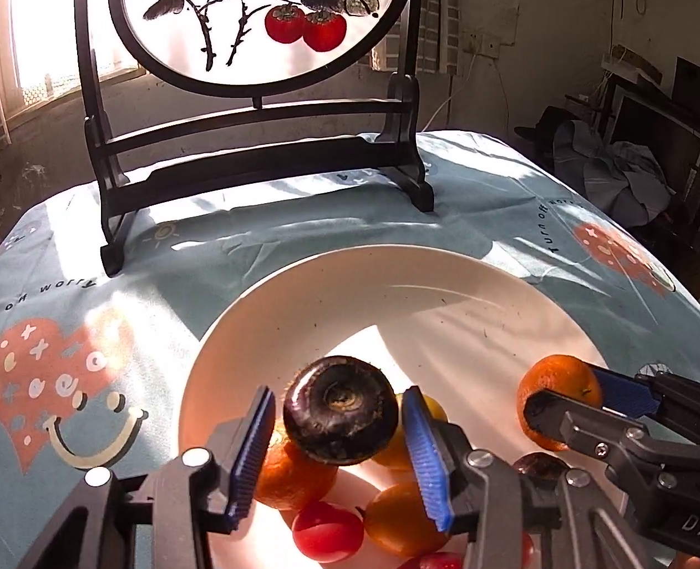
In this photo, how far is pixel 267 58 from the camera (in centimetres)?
27.9

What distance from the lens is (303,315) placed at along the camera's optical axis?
0.223m

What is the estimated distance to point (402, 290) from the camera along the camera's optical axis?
0.249 metres

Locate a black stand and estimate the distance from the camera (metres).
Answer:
(254, 149), 0.341 metres

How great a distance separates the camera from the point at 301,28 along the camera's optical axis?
0.866 feet

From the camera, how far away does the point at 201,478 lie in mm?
68

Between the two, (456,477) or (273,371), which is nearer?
(456,477)

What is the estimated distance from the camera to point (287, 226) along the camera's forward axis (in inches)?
12.56

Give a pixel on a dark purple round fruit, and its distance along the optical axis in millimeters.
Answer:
[340,409], 110 millimeters

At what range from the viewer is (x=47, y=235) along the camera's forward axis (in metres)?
0.317

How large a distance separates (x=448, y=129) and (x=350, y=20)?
2.861 feet

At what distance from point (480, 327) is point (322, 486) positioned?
16.2 centimetres

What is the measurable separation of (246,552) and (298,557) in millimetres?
25

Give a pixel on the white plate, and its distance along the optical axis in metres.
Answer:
[448,310], 0.245 metres

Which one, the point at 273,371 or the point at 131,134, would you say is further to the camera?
the point at 131,134

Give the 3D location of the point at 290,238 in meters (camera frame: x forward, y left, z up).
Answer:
(0.302, 0.053, 0.041)

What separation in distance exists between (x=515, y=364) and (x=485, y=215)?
0.684 feet

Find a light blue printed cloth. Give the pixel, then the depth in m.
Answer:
[60,315], 0.215 m

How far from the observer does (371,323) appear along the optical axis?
0.230 m

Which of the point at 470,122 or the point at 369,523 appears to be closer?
the point at 369,523

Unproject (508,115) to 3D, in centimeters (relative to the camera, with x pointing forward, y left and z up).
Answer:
(108.5, -60.6, 65.0)
